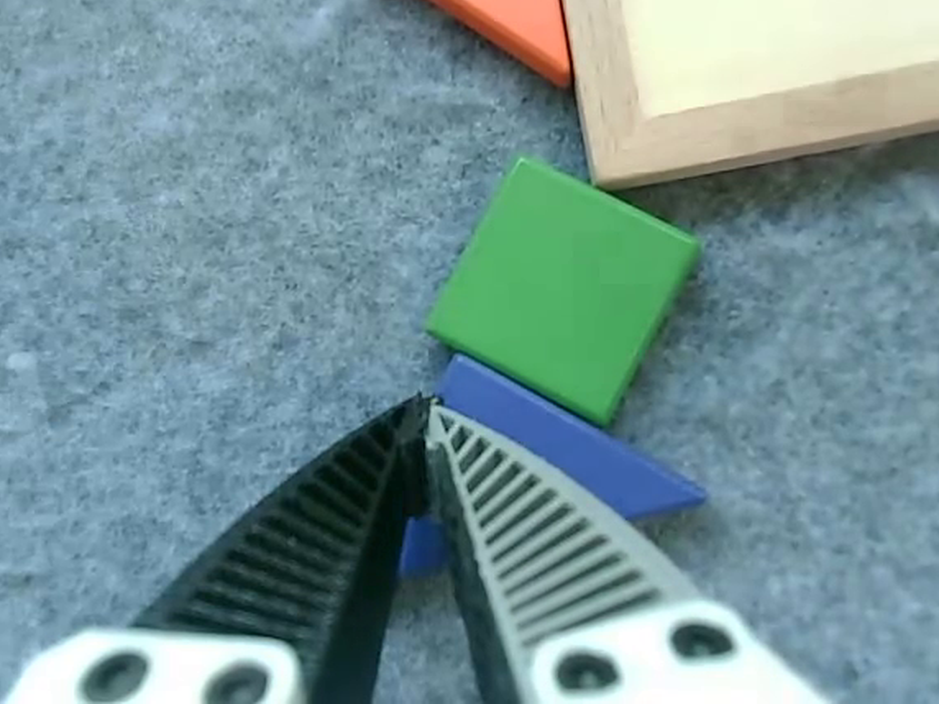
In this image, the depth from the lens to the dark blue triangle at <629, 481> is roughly one hundred twenty-one millimetres.
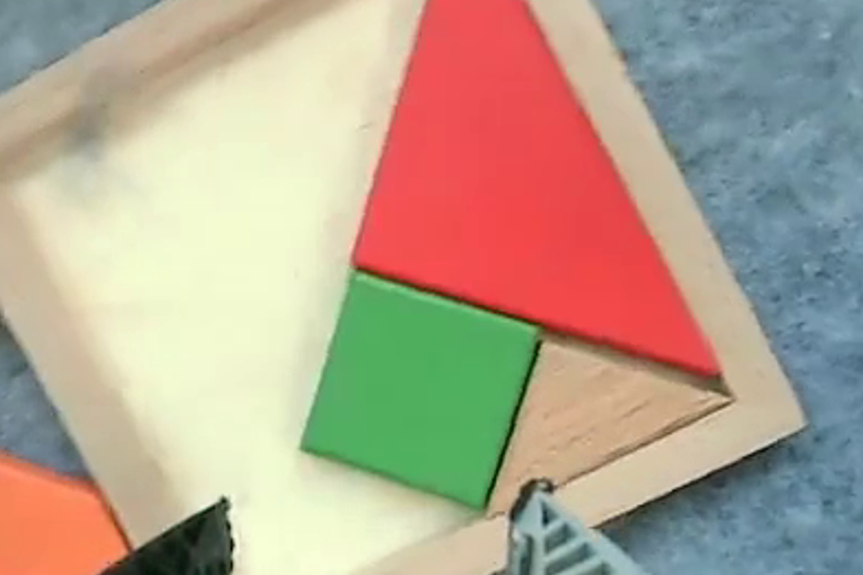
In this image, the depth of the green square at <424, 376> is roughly one hundred eighty-one millimetres.
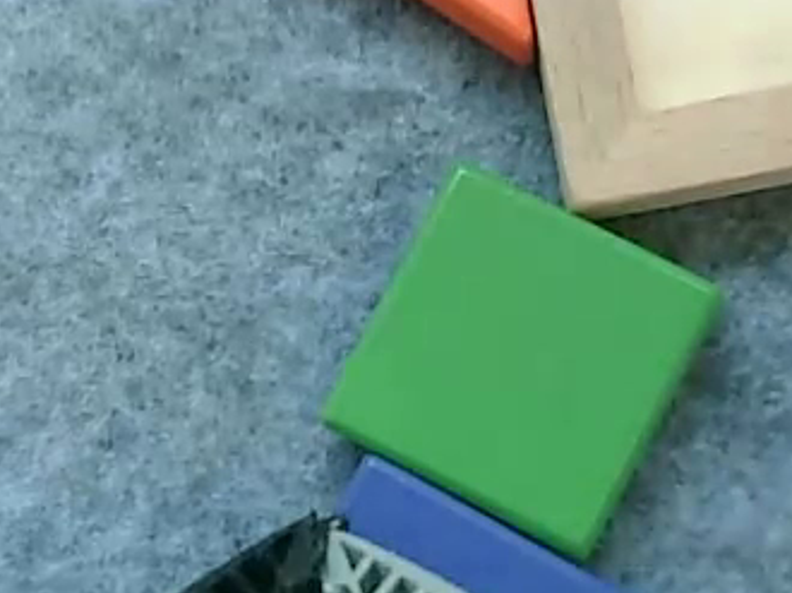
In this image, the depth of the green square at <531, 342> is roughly one hundred twenty-five millimetres.
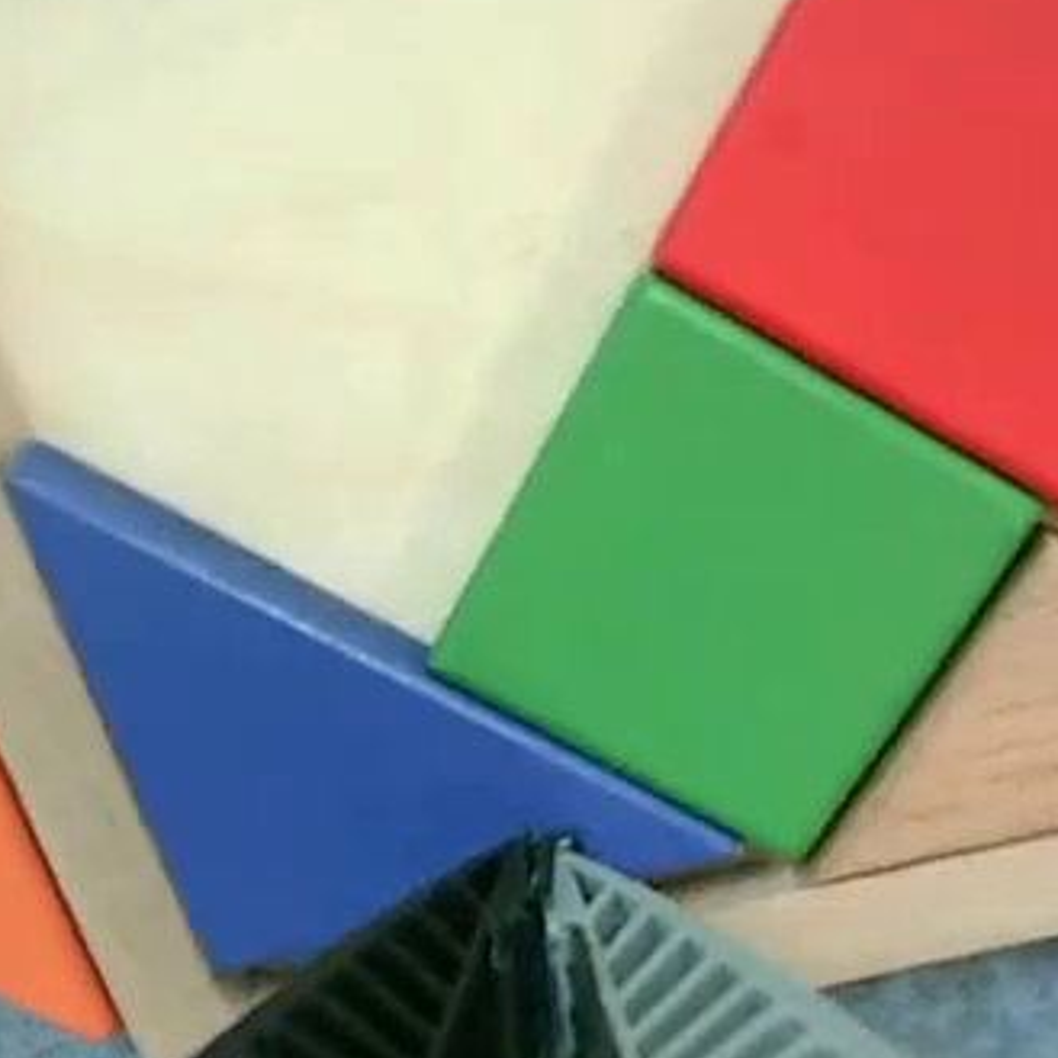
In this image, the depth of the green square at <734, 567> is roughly one hundred thirteen millimetres.
